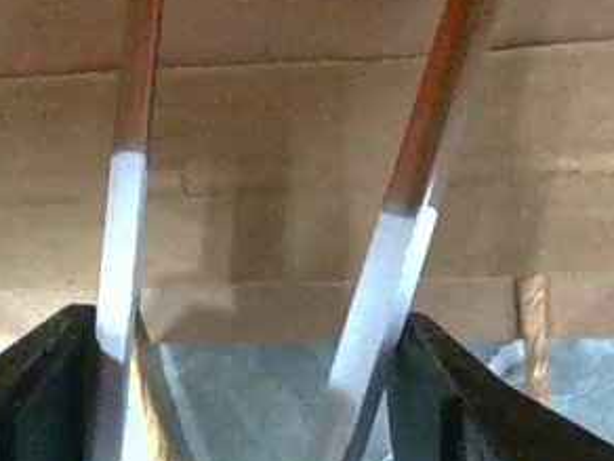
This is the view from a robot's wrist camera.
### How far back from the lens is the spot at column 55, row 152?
6.7 in.

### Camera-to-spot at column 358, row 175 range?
6.5 in.

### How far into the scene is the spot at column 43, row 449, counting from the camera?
4.2 in.

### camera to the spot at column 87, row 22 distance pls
6.7 in.

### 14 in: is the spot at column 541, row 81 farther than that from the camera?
No.

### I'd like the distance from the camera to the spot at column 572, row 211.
6.4 in.

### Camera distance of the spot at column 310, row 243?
6.5 in.

